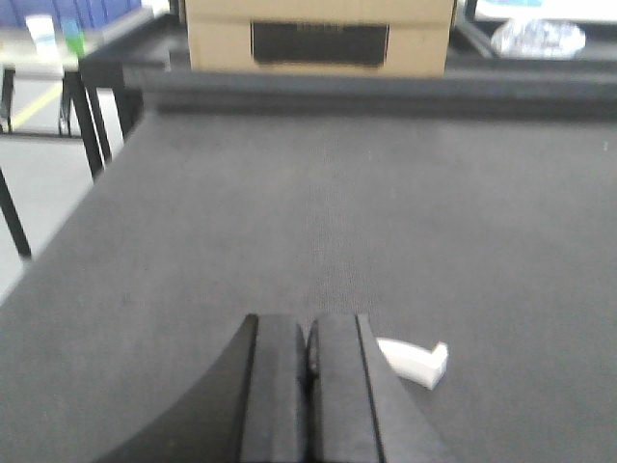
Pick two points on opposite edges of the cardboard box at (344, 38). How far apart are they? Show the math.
Real span: about 46.4 cm
Edges: (189, 38), (448, 38)
Span in pixels = 448 - 189 = 259 px
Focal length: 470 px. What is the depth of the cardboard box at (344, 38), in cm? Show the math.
Depth = focal length * real span / span in pixels = 470 * 46.4 / 259 = 84.2 cm
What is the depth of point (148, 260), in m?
0.542
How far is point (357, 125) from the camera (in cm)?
85.6
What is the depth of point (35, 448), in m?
0.360
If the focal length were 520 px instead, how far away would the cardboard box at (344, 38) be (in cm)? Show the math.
Depth = focal length * real span / span in pixels = 520 * 46.4 / 259 = 93.2 cm
